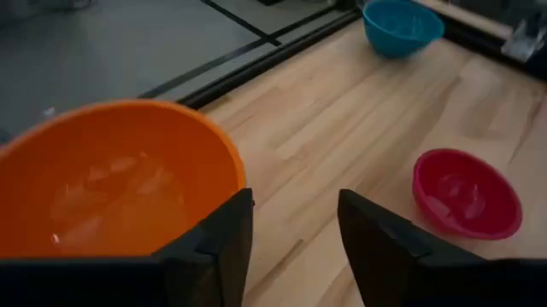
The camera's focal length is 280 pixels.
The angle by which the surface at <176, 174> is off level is 51 deg.
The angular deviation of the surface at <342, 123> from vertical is 90 deg.
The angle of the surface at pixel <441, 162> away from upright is 39 deg.
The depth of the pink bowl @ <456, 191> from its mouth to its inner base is 4.0 centimetres.
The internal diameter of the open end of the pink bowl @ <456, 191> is 10.8 centimetres.
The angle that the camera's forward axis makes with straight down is 38 deg.
